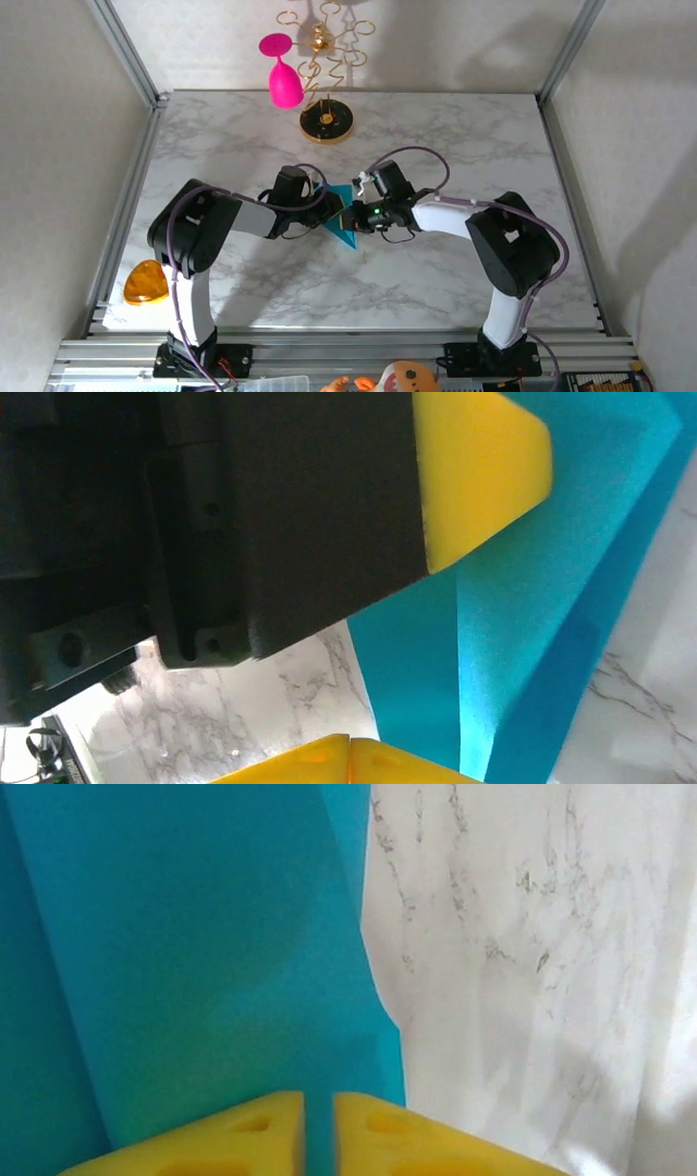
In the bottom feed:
[request] Q: fingertip offset to the blue paper at pixel (130,802) in gripper frame, in mm? No need to be exact. Use signs: + is left and up and forward.
[reply] [21, 53, -3]
